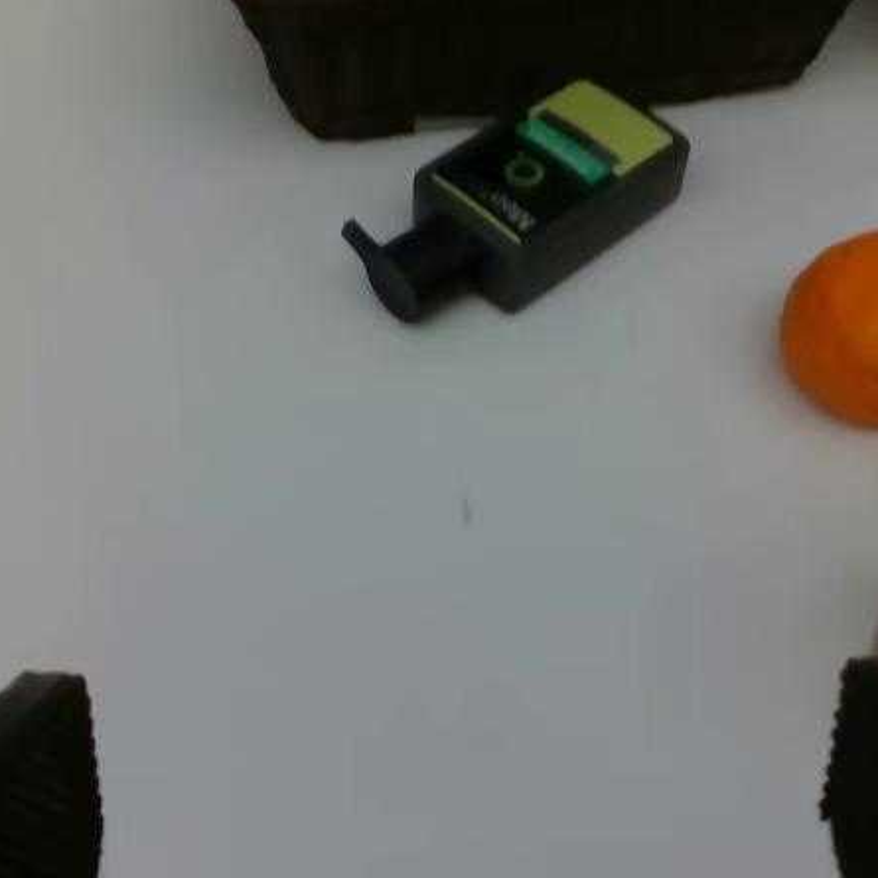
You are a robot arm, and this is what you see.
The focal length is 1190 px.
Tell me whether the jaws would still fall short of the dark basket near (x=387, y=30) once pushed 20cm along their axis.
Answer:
Yes
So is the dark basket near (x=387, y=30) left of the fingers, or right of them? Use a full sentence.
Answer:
Measured against the claw, the dark basket near (x=387, y=30) lies left.
